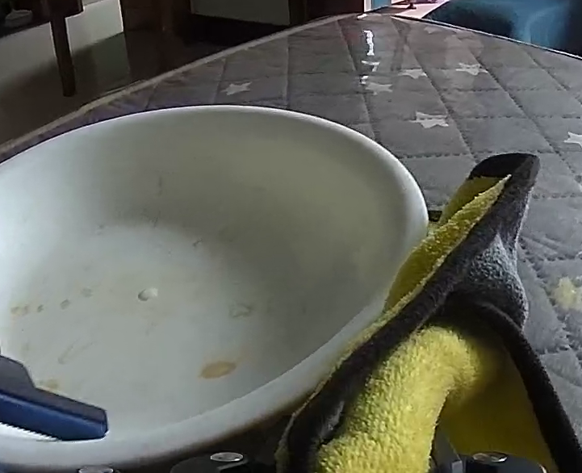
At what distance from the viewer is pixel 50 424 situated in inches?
6.37

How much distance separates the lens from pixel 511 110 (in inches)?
15.90

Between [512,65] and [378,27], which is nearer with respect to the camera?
[512,65]

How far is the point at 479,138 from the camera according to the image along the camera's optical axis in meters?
0.37

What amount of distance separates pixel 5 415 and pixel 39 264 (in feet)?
0.42

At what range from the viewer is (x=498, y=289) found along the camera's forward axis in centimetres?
12.1

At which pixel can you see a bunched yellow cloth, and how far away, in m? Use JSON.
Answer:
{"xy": [383, 457], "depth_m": 0.098}

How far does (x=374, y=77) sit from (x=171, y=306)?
0.29 meters

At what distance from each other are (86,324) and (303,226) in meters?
0.10

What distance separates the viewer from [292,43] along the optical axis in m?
0.56

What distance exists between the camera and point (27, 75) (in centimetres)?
286.0

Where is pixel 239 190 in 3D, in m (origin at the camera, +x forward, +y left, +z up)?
(0.298, 0.026, 0.023)

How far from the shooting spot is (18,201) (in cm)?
27.8

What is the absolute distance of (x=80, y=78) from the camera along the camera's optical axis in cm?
267.5

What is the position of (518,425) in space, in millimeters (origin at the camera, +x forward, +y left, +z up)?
(122, -50, -42)

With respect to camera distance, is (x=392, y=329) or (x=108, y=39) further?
(x=108, y=39)

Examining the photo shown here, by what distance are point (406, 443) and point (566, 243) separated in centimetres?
20.6

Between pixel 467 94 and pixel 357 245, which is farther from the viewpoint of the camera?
pixel 467 94
